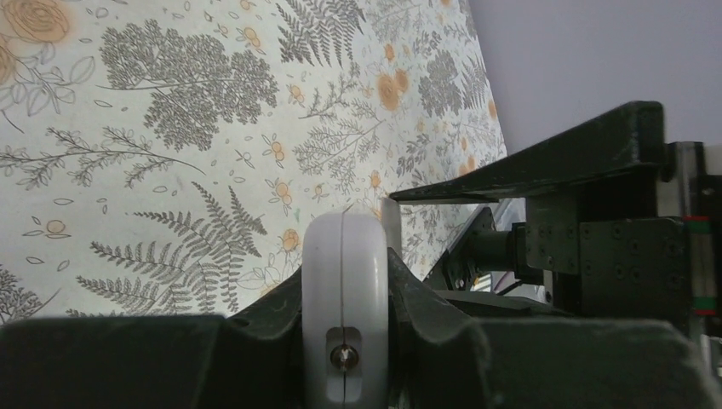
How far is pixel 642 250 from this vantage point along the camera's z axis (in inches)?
4.91

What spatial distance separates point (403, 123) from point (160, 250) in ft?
1.09

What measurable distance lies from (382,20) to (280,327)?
0.47m

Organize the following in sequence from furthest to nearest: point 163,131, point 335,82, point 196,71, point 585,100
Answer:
point 585,100 → point 335,82 → point 196,71 → point 163,131

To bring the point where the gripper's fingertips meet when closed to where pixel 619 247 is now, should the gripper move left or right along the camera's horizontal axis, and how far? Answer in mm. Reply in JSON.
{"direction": "right", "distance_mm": 98}

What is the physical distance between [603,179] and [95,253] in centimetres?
26.1

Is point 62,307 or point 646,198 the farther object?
point 62,307

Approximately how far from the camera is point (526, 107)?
73.8 cm

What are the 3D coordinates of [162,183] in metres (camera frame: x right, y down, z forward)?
(-0.132, -0.016, 0.240)

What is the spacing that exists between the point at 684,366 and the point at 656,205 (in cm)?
12.1

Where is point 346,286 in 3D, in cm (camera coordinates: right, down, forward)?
(-0.3, 1.4, 6.6)

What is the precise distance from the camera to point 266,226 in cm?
30.0

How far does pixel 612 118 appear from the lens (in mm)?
120

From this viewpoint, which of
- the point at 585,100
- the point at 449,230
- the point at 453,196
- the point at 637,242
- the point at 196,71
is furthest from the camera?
the point at 585,100

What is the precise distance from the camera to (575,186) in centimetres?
15.9

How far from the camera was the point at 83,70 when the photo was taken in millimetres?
212

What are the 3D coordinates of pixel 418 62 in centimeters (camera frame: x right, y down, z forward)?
(7.9, -20.7, 51.8)

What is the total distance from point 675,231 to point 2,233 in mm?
285

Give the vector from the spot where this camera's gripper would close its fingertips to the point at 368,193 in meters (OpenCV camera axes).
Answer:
(0.008, -0.035, 0.257)

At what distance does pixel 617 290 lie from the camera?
137 mm

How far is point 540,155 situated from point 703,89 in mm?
667

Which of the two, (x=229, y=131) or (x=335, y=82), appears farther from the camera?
(x=335, y=82)

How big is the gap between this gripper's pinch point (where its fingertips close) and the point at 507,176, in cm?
7.4

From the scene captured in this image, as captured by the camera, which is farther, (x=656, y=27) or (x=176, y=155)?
(x=656, y=27)

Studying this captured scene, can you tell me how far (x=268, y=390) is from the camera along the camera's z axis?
0.06 m

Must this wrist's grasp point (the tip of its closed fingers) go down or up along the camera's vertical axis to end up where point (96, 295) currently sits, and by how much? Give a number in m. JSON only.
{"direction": "down", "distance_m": 0.031}

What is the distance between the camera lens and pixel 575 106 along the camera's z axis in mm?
691
